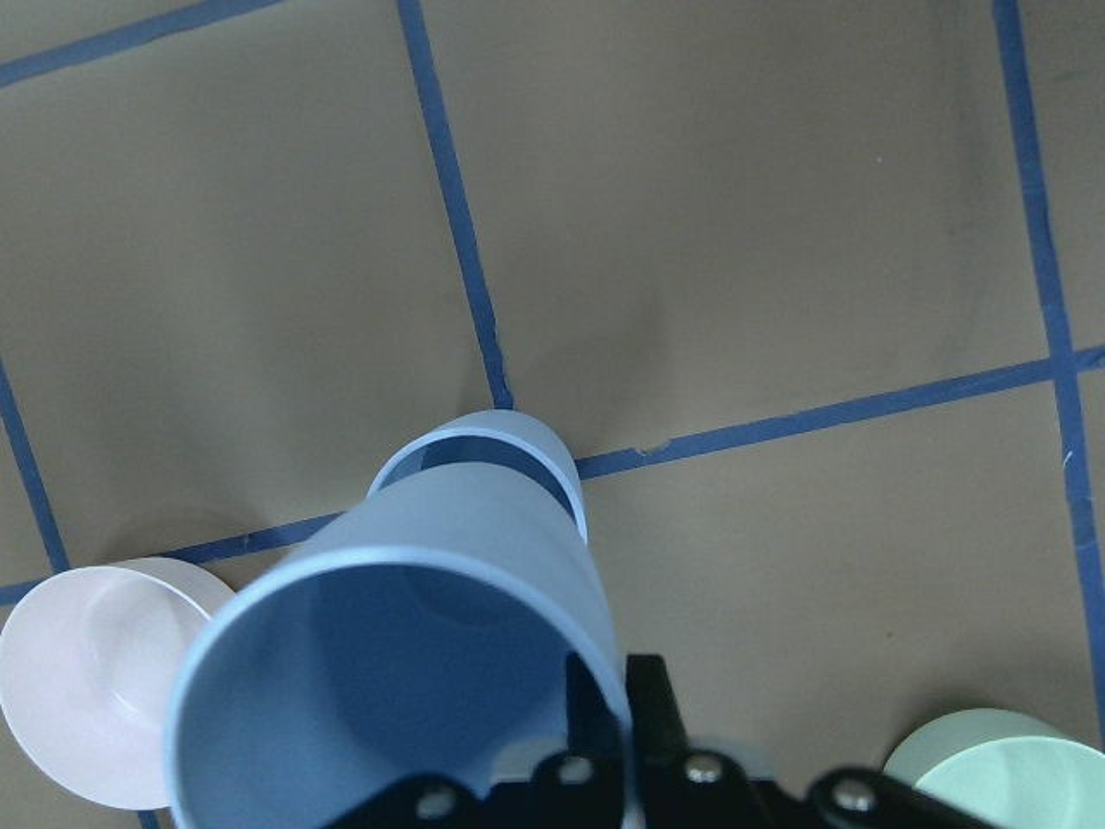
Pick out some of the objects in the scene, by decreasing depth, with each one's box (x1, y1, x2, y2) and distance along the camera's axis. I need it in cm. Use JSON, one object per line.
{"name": "white plastic cup", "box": [0, 558, 233, 810], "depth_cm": 40.6}
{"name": "white plastic cup", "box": [886, 708, 1105, 829], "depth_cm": 37.9}
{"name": "white plastic cup", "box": [369, 409, 587, 541], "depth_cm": 31.0}
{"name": "white plastic cup", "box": [166, 446, 630, 829], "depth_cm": 23.4}

